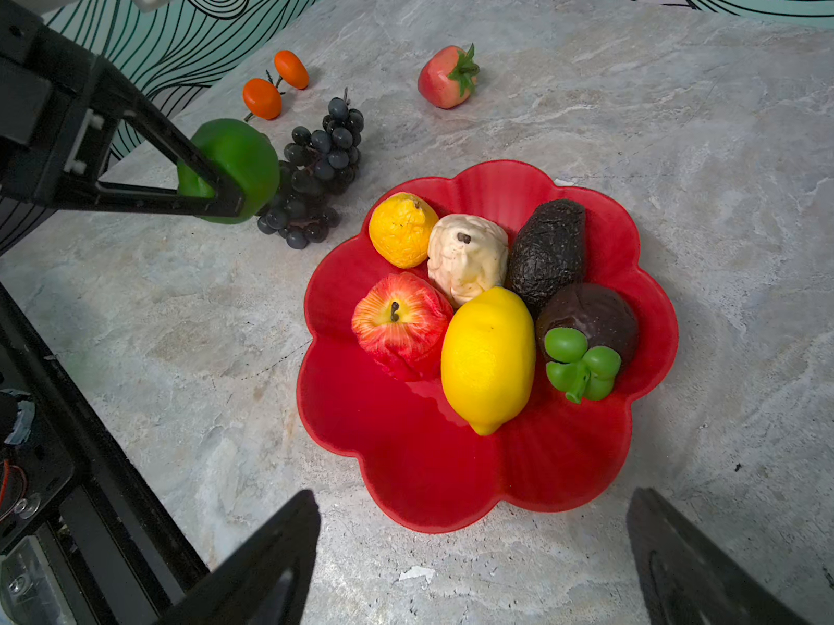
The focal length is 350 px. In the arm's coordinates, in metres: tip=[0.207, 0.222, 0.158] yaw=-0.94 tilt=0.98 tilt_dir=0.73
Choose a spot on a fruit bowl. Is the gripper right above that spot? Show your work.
Fruit bowl: at (439, 474)
Where the gripper would land: (502, 516)
Error right in the picture: about -0.037 m
Error up in the picture: about 0.021 m
Picture right, in the arm's axes = (cos(yaw), sin(yaw)) = (cos(-0.94), sin(-0.94)) = (0.590, -0.808)
Picture up, in the arm's axes = (-sin(yaw), cos(yaw)) = (0.808, 0.590)
Move = error right * picture right + error up * picture up = -0.037 * (0.590, -0.808) + 0.021 * (0.808, 0.590) = (-0.005, 0.042) m
New position = tip + move = (0.207, 0.222) + (-0.005, 0.042) = (0.202, 0.264) m
Length of the move = sqrt((-0.005)^2 + 0.042^2) = 0.042 m
Lined up (within 0.02 m)? 0.042 >= 0.02, so no
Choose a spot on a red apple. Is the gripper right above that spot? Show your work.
Red apple: at (404, 313)
Where the gripper would land: (502, 516)
Error right in the picture: about -0.055 m
Error up in the picture: about 0.107 m
Picture right, in the arm's axes = (cos(yaw), sin(yaw)) = (cos(-0.94), sin(-0.94)) = (0.590, -0.808)
Picture up, in the arm's axes = (-sin(yaw), cos(yaw)) = (0.808, 0.590)
Move = error right * picture right + error up * picture up = -0.055 * (0.590, -0.808) + 0.107 * (0.808, 0.590) = (0.054, 0.108) m
New position = tip + move = (0.207, 0.222) + (0.054, 0.108) = (0.261, 0.330) m
Length of the move = sqrt(0.054^2 + 0.108^2) = 0.121 m
Lined up (within 0.02 m)? 0.121 >= 0.02, so no
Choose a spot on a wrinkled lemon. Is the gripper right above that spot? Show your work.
Wrinkled lemon: at (404, 217)
Where the gripper would land: (502, 516)
Error right in the picture: about -0.062 m
Error up in the picture: about 0.183 m
Picture right, in the arm's axes = (cos(yaw), sin(yaw)) = (cos(-0.94), sin(-0.94)) = (0.590, -0.808)
Picture up, in the arm's axes = (-sin(yaw), cos(yaw)) = (0.808, 0.590)
Move = error right * picture right + error up * picture up = -0.062 * (0.590, -0.808) + 0.183 * (0.808, 0.590) = (0.111, 0.158) m
New position = tip + move = (0.207, 0.222) + (0.111, 0.158) = (0.318, 0.380) m
Length of the move = sqrt(0.111^2 + 0.158^2) = 0.193 m
Lined up (within 0.02 m)? 0.193 >= 0.02, so no
